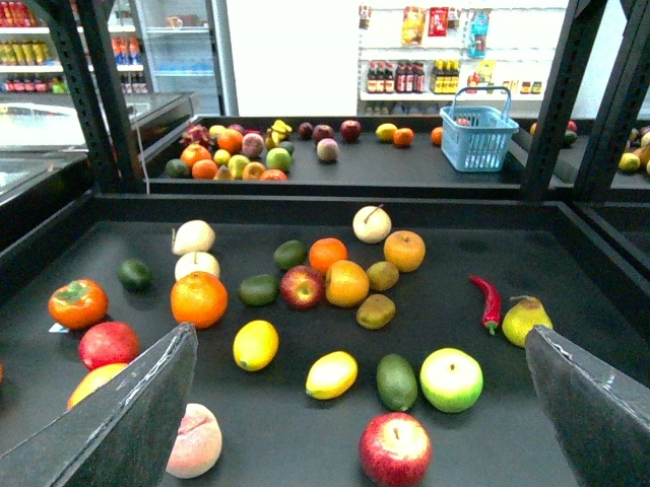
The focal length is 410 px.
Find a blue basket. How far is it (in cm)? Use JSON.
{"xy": [477, 131], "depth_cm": 134.0}
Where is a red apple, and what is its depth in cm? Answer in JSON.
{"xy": [394, 449], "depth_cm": 45.5}
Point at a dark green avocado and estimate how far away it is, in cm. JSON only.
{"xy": [396, 380], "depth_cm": 55.4}
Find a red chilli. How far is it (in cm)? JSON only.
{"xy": [489, 299], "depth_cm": 73.9}
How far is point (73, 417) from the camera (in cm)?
7.0
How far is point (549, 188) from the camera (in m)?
1.058
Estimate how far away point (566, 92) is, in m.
0.902
